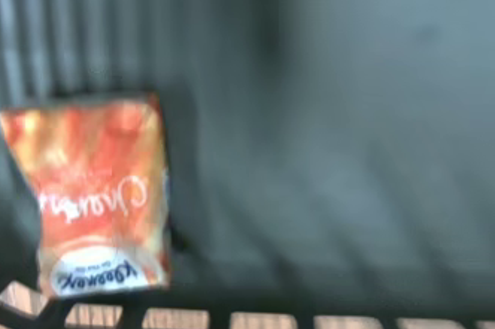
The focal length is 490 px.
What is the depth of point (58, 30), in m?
0.194
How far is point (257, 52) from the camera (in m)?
0.202
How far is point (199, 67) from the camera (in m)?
0.202
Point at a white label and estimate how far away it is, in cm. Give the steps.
Location: (94, 270)
Edges: (51, 274), (136, 265)
Apparent size = sqrt((136 - 51)**2 + (274 - 265)**2) = 85 px
Physical size ~ 3.4 cm
Depth = focal length * physical size / apparent size = 490 * 3.4 / 85 = 19.6 cm
